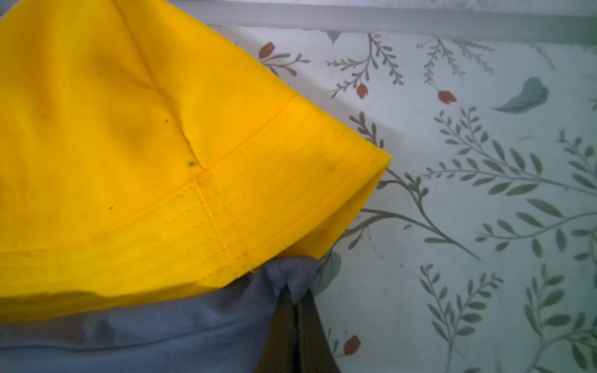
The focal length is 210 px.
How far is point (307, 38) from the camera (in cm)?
12.6
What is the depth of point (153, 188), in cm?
9.6
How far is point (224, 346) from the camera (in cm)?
9.7
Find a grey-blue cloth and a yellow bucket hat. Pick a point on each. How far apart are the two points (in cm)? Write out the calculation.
Grey-blue cloth: pixel (202, 333), depth: about 9.7 cm
Yellow bucket hat: pixel (175, 170), depth: about 9.8 cm
Offset in the image plane: about 7.2 cm
Depth offset = 9.8 - 9.7 = 0.1 cm
Distance = sqrt(offset in the image plane^2 + depth offset^2) = sqrt(7.2^2 + 0.1^2) = 7.2 cm
